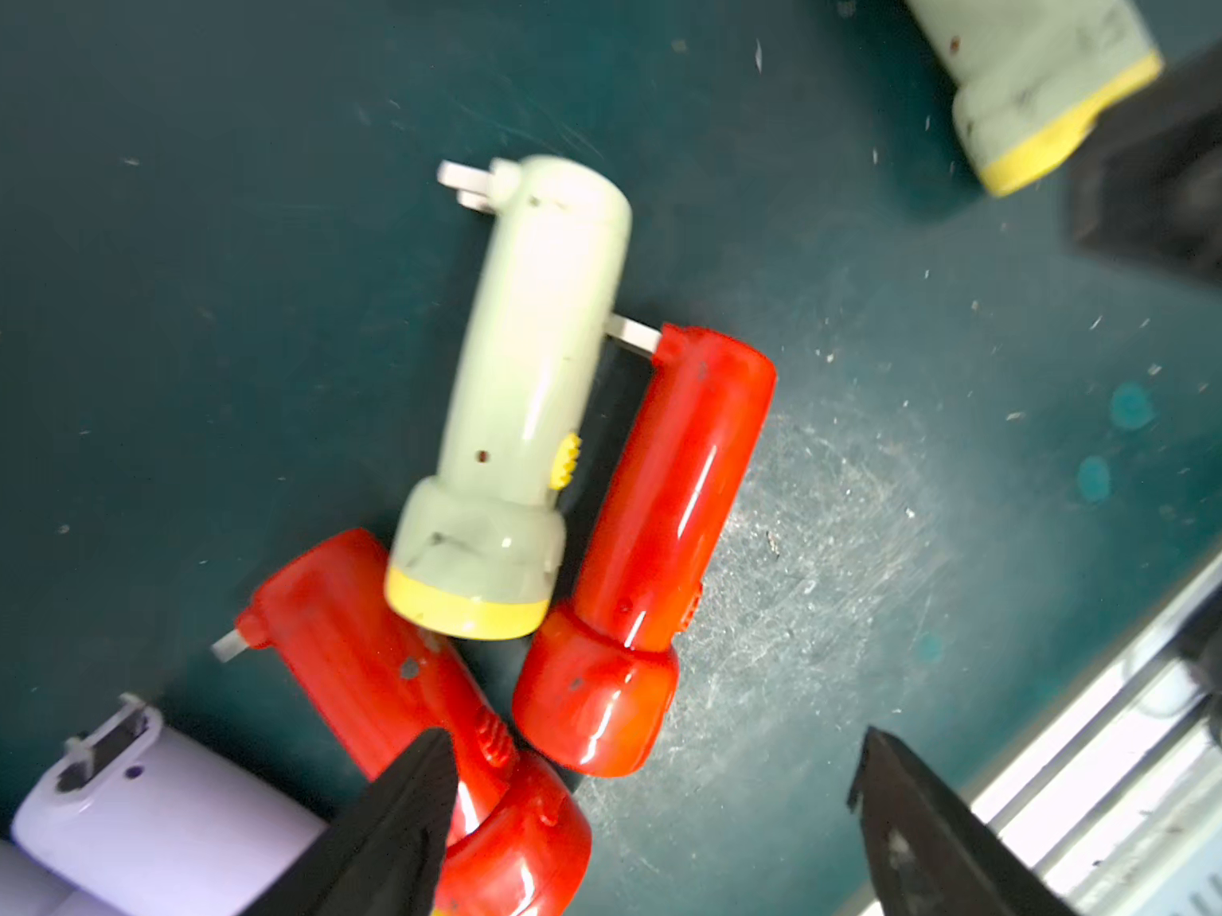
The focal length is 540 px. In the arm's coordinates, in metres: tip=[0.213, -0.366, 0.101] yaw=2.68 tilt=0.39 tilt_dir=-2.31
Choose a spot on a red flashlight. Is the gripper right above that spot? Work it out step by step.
Red flashlight: pixel (598, 681)
Going straight down, the gripper lands at: (634, 633)
Error right in the picture ≈ -0.009 m
Error up in the picture ≈ -0.010 m
Picture right, in the arm's axes = (cos(yaw), sin(yaw)) = (cos(2.68), sin(2.68)) = (-0.895, 0.445)
Picture up, in the arm's axes = (-sin(yaw), cos(yaw)) = (-0.445, -0.895)
Move = error right × picture right + error up × picture up = -0.009 × (-0.895, 0.445) + (-0.010) × (-0.445, -0.895) = (0.013, 0.005) m
New position = tip + move = (0.213, -0.366) + (0.013, 0.005) = (0.226, -0.361) m
Length of the move = √(0.013² + 0.005²) = 0.014 m
Lined up (within 0.02 m)? 0.014 < 0.02, so yes
